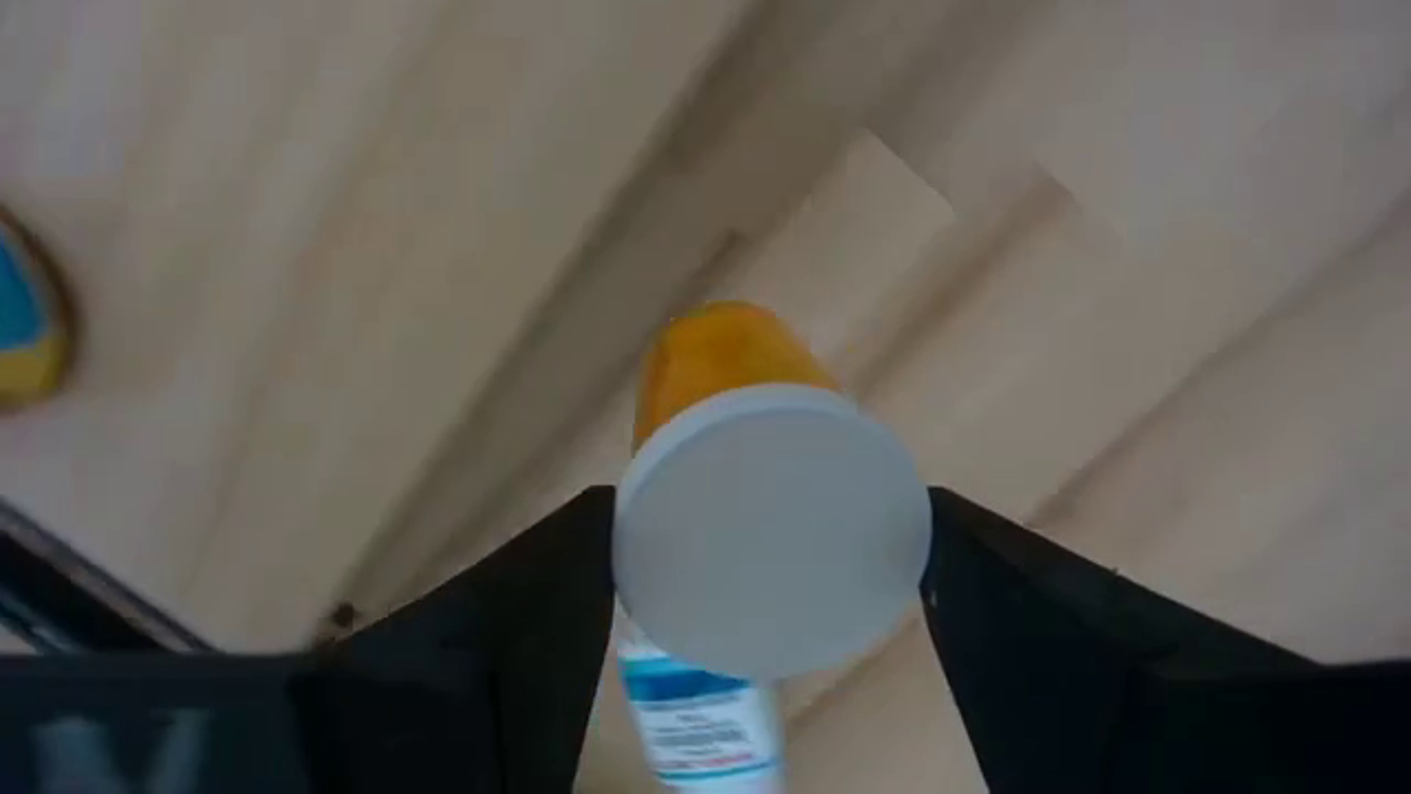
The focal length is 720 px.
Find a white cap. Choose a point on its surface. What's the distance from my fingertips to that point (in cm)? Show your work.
Where the fingertips would meet: pixel (776, 528), depth ≈ 11.0 cm
White cap: pixel (772, 532), depth ≈ 9.7 cm
Ahead = object depth − fingertip depth = 9.7 − 11.0 = -1.3 cm
Right of the fingertips ≈ -0.2 cm
Down from the fingertips ≈ -0.2 cm
Distance = √(ahead² + right² + down²) = √((-1.3)² + (-0.2)² + (-0.2)²) = 1.3 cm
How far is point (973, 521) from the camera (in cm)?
9.2
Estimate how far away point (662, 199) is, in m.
0.24
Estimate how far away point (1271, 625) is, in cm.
25.4
